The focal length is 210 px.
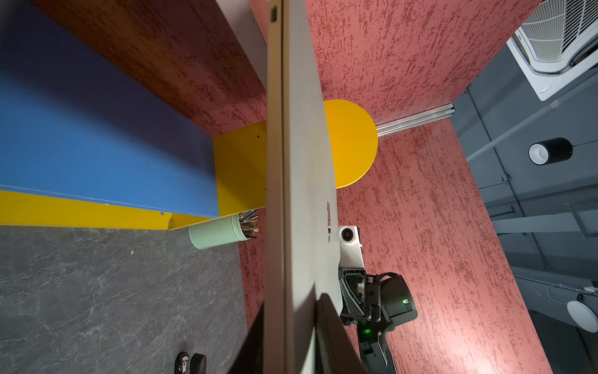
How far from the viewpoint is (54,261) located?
31.5cm

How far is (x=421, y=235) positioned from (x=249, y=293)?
2.321 feet

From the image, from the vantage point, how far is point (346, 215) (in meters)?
0.85

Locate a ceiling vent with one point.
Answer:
[557,35]

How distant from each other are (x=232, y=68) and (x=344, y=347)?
19.90 inches

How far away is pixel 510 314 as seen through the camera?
0.68 m

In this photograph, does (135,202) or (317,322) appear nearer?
(317,322)

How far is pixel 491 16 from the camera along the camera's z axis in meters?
0.45

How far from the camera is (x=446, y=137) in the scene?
0.82 m

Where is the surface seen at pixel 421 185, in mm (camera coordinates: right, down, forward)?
(481, -1, 811)

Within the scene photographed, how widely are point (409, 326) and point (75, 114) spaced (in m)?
0.98

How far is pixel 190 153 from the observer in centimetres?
45.2

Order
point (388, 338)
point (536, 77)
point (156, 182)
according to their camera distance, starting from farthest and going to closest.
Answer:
point (536, 77), point (388, 338), point (156, 182)

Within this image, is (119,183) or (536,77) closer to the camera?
(119,183)

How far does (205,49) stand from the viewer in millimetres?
402

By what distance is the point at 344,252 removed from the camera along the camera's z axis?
14.86 inches

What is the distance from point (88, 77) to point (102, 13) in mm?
116

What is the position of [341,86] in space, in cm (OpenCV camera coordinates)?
(12.2, -25.3, 57.5)
